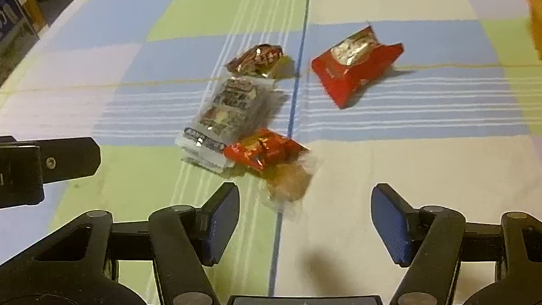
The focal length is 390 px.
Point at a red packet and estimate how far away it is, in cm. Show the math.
Location: (357, 60)
Edges: (324, 87), (378, 40)
Size in pixels = √((378 − 324)² + (87 − 40)²) = 72 px
Actual size ≈ 5.4 cm
Distance from the camera = focal length × actual size ÷ size in pixels = 390 × 5.4 ÷ 72 = 29.2 cm
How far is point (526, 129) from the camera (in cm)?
24.1
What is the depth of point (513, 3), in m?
0.355
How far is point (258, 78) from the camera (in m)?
0.305
